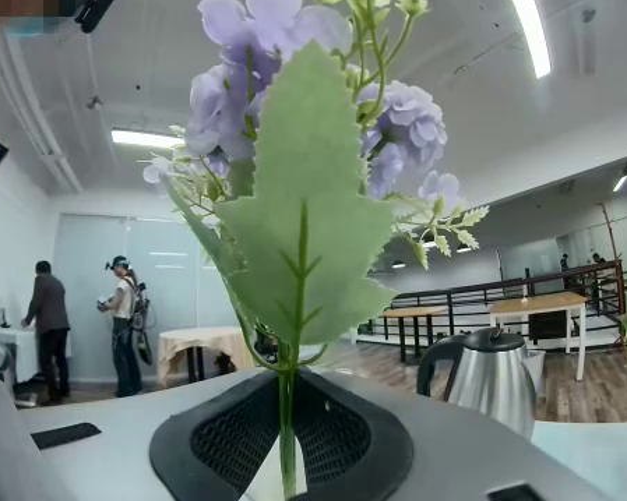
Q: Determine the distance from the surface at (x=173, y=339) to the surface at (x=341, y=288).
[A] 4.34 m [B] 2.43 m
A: [B] 2.43 m
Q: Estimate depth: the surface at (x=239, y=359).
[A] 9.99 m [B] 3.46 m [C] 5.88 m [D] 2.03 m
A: [D] 2.03 m
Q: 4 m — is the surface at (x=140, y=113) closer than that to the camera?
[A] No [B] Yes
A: [B] Yes
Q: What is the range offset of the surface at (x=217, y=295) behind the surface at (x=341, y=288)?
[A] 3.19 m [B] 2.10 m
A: [A] 3.19 m
